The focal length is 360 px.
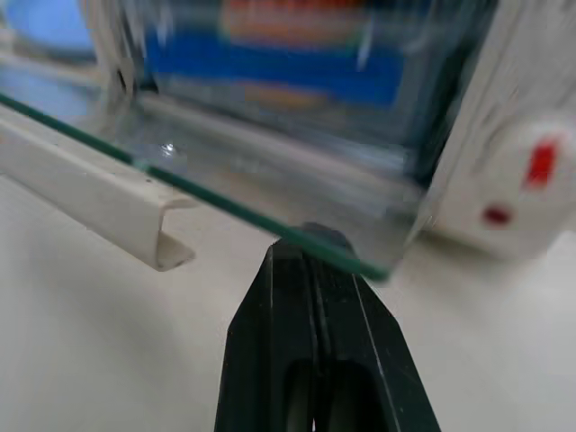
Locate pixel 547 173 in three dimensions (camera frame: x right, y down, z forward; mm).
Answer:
(102, -15, 135)

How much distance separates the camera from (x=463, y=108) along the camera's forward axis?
147 mm

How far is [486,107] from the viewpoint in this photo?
142 mm

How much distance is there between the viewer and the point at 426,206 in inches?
7.06

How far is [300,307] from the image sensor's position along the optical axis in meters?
0.064

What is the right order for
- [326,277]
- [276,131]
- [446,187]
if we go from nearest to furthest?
[326,277] < [446,187] < [276,131]

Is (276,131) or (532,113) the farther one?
(276,131)

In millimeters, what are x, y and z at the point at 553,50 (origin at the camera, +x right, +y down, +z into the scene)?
(93, -55, 120)

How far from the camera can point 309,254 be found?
0.074 m

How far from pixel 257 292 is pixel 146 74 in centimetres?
25.1

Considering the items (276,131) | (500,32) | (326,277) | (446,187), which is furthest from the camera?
(276,131)

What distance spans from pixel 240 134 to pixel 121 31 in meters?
0.128

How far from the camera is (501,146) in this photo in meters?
0.138

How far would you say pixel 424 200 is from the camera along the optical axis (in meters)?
0.180

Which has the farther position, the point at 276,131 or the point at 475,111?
the point at 276,131

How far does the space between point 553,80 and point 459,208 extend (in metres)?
0.063

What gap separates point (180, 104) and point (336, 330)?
22.8cm

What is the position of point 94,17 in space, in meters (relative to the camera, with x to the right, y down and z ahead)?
(-0.133, -0.139, 0.251)

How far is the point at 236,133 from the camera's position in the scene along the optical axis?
228mm

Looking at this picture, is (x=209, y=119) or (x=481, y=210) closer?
(x=481, y=210)

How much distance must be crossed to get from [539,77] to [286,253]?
0.120 metres

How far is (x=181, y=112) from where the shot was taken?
0.813 feet
